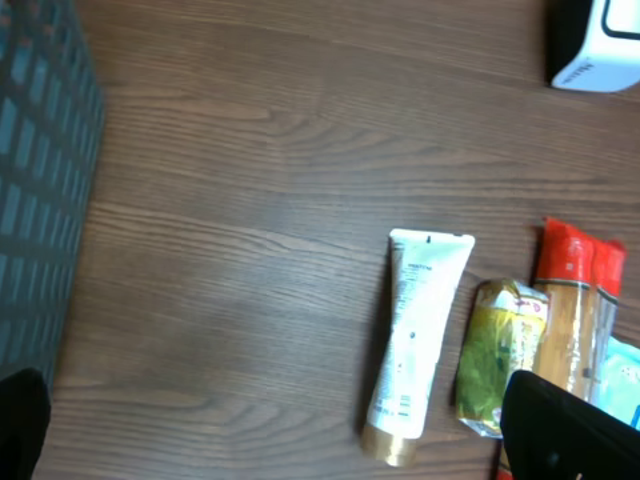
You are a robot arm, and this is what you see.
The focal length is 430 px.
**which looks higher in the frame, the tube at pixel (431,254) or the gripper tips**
In the frame, the tube at pixel (431,254) appears higher than the gripper tips.

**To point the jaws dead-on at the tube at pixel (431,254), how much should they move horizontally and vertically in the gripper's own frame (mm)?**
Move 150 mm right and 114 mm down.

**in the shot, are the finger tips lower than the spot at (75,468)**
No.

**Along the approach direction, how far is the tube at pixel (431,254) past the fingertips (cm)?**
Looks like 28.2 cm.

